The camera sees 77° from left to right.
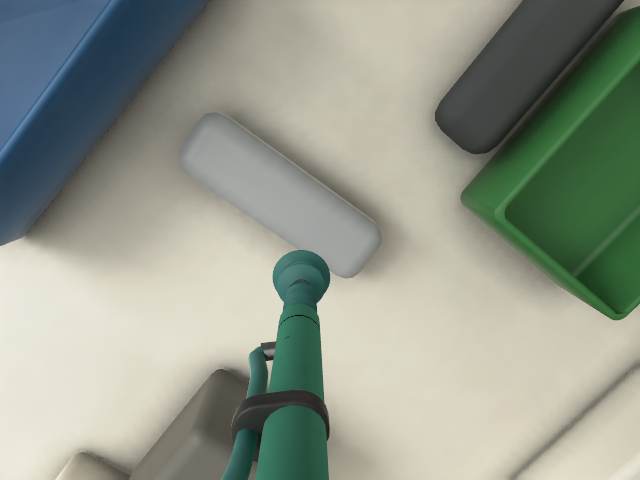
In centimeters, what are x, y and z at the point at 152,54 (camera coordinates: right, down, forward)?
(-15.0, -16.6, 36.1)

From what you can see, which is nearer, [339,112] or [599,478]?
[339,112]

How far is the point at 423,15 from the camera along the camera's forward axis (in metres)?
0.392

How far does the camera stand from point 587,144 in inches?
16.74

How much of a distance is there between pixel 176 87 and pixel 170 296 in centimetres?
22.7

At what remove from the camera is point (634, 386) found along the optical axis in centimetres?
49.5

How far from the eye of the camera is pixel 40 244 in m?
0.440

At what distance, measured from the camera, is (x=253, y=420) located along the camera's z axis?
112 millimetres

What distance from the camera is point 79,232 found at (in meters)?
0.438

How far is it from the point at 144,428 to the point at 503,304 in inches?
18.56

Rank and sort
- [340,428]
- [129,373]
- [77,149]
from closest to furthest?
[77,149] < [129,373] < [340,428]

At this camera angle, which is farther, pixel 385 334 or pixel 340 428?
pixel 340 428

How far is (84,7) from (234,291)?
0.313 metres

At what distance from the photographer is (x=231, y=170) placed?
377 mm

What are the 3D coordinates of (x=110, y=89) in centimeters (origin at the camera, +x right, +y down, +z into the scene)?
(-17.9, -12.8, 34.4)

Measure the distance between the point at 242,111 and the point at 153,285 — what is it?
0.718 ft

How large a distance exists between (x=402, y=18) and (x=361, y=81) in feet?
0.227

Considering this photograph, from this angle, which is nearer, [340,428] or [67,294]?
[67,294]

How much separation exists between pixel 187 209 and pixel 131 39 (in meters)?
0.174

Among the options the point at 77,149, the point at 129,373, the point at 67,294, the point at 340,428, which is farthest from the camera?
the point at 340,428

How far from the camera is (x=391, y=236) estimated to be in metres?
0.453

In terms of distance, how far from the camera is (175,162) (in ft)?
1.384

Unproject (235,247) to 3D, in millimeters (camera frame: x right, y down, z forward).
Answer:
(-94, 8, 450)
